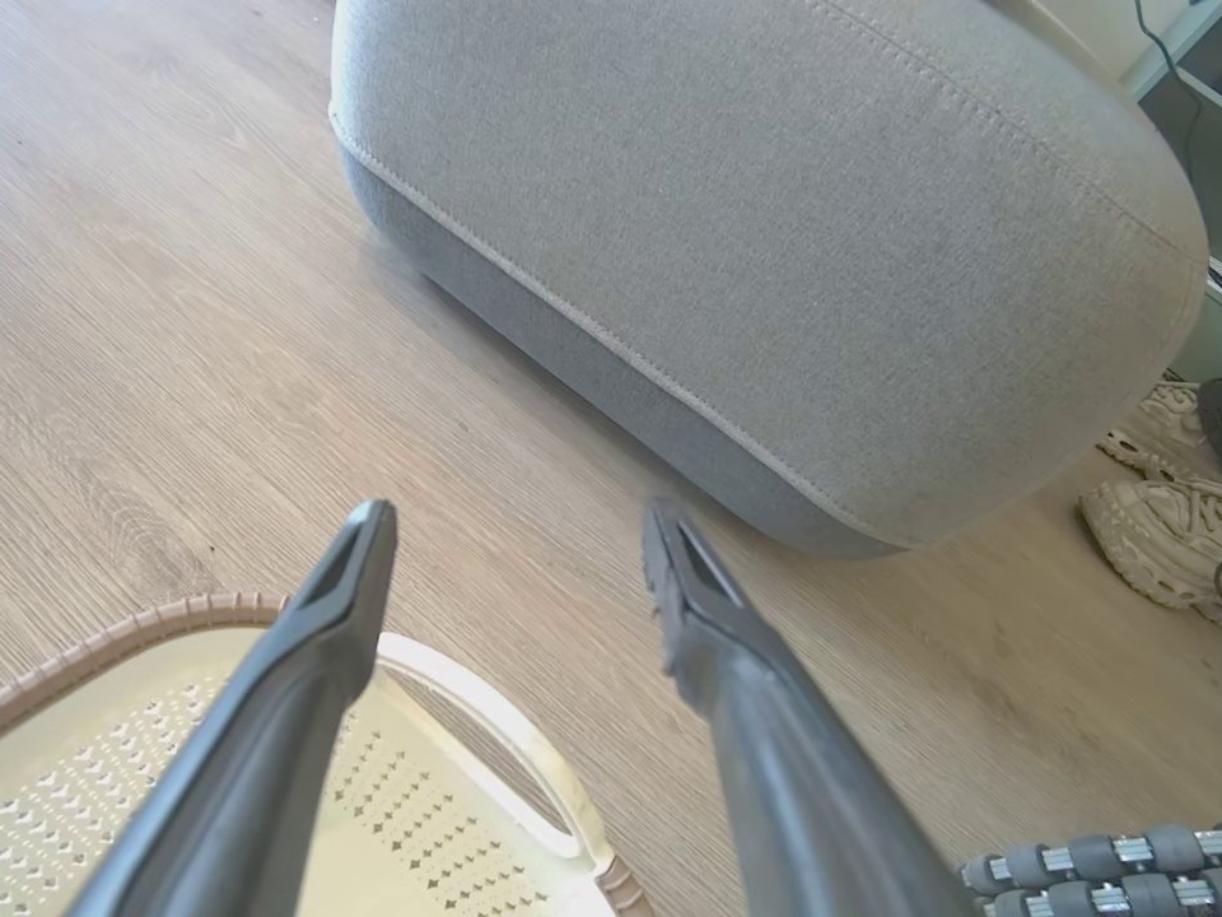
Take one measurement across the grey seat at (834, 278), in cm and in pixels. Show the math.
Physical span ≈ 47.4 cm
Opposite edges: (432, 278), (1203, 278)
Apparent span = 1203 − 432 = 771 px
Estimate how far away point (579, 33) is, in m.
0.345
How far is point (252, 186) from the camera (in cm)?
58.0
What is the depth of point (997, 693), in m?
0.527
